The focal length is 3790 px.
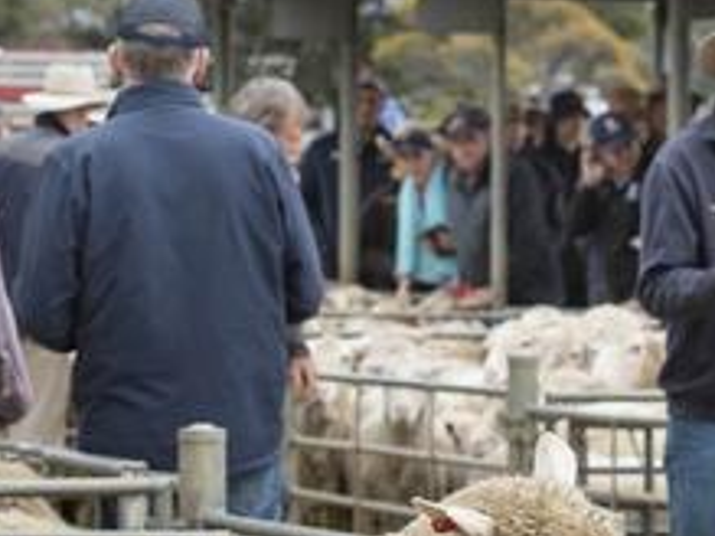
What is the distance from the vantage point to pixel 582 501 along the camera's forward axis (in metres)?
6.89

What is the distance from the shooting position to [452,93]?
62.9 meters

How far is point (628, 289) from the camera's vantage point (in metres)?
20.4

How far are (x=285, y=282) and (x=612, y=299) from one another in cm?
1043

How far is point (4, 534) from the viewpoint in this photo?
894cm

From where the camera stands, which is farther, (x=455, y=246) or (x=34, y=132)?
(x=455, y=246)

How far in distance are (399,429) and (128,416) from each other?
5420 millimetres

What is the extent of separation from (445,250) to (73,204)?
12.7 metres

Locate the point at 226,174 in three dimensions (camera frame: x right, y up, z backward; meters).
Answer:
(-0.35, 0.25, -10.06)

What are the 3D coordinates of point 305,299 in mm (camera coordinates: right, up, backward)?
(-140, -83, -10203)

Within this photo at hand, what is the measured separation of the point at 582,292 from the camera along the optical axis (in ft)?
71.6

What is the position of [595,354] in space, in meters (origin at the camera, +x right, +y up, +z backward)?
(1.02, -0.37, -16.31)

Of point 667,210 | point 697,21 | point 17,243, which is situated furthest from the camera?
point 697,21

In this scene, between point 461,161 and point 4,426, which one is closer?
point 4,426

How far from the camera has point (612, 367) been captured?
15.8m

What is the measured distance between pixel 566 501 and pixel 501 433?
7.68 m

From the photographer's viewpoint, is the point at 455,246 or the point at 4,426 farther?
the point at 455,246

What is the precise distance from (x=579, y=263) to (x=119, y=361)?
11.7 m

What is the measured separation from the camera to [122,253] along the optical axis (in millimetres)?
10035

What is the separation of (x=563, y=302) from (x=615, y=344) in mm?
5130

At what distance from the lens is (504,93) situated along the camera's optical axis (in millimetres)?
21026

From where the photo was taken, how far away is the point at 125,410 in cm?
1016

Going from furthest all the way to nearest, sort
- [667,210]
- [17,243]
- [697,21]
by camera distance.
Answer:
1. [697,21]
2. [17,243]
3. [667,210]
